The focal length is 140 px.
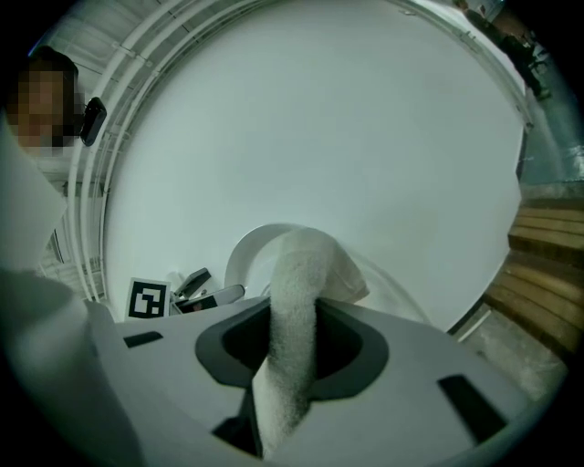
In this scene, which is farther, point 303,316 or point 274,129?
point 274,129

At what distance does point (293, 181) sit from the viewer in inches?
16.92

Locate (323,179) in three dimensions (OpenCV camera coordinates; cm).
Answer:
(9.2, -16.1, 41.0)

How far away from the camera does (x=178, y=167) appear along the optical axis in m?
0.52

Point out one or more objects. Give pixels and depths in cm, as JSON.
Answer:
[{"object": "cloth", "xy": [297, 302], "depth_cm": 8.0}]

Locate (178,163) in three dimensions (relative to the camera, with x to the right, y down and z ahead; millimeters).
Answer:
(-569, -331, 523)

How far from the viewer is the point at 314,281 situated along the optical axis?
9.1 cm

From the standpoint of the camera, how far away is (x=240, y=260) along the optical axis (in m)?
0.33

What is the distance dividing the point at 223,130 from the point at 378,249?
0.73 meters

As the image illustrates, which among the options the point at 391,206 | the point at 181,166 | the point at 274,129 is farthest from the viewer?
the point at 181,166

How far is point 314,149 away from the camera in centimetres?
40.5

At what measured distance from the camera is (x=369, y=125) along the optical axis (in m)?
0.36

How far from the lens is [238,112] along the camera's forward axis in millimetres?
441

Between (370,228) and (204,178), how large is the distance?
25.36 inches

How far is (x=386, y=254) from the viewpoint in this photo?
0.37 meters

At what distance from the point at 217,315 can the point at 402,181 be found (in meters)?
0.51

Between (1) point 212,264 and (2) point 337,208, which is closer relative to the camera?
(2) point 337,208

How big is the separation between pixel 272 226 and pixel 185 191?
528 mm
